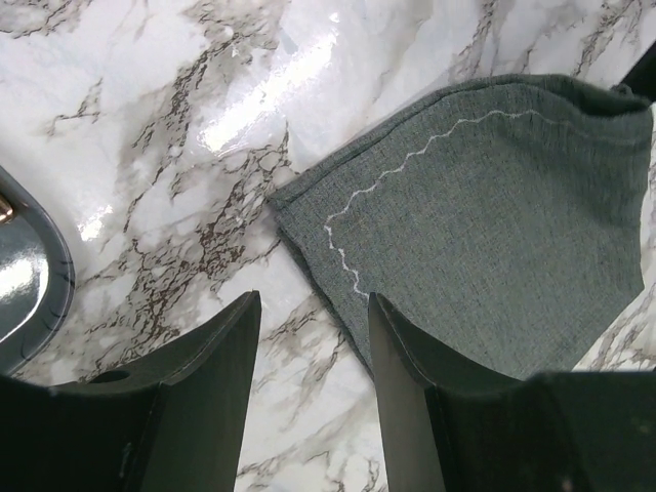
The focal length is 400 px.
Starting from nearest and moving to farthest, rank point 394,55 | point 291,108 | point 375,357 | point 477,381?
point 477,381 → point 375,357 → point 291,108 → point 394,55

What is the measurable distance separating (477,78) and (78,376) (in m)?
0.295

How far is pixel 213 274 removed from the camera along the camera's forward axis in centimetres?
21.3

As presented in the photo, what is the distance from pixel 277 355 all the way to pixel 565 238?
24.6 cm

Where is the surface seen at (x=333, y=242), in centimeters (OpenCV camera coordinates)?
(0.2, -0.5, 23.2)

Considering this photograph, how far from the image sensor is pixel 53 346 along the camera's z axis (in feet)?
0.613

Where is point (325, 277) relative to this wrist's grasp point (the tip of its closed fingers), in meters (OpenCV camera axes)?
(0.003, -0.004, 0.082)

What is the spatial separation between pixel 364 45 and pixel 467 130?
0.090 metres

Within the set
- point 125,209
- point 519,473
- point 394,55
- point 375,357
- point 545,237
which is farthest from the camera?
point 545,237

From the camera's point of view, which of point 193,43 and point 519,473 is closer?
point 519,473

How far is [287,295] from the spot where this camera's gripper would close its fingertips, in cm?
8.6

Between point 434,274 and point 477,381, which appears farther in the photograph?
point 434,274

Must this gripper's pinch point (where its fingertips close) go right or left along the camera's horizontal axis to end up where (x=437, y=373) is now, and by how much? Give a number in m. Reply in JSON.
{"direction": "right", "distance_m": 0.026}

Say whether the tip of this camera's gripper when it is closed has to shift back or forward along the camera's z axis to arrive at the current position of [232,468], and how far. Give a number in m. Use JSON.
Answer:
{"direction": "back", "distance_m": 0.045}

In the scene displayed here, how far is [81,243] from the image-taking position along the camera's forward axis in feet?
0.611

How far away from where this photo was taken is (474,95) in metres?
0.261

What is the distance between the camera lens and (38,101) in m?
0.173

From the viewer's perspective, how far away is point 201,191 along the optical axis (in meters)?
0.206

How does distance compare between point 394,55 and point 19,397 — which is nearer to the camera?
point 19,397

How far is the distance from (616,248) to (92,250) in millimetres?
384

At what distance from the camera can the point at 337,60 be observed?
0.228 metres

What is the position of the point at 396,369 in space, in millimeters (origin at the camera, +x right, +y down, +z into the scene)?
(14, 25, 85)

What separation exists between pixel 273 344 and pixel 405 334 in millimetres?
147

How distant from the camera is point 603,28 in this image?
0.318m

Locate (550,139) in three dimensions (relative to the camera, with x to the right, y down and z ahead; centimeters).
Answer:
(15.9, -8.0, 28.7)

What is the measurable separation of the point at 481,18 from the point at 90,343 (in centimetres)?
30.5

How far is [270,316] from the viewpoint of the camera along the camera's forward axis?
230mm
